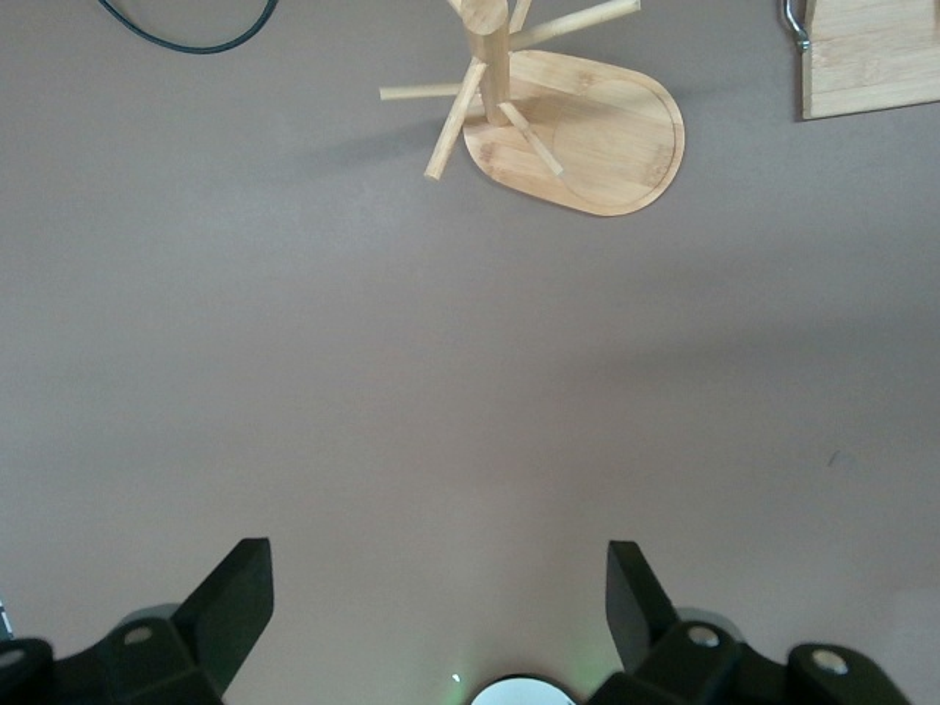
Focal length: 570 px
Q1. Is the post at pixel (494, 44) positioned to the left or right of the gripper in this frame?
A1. Confirmed: right.

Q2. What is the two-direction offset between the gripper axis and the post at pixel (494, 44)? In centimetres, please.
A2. You'd move 2.1 centimetres right and 22.2 centimetres up.

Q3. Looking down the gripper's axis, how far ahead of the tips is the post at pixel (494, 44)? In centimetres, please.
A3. About 16.9 centimetres.

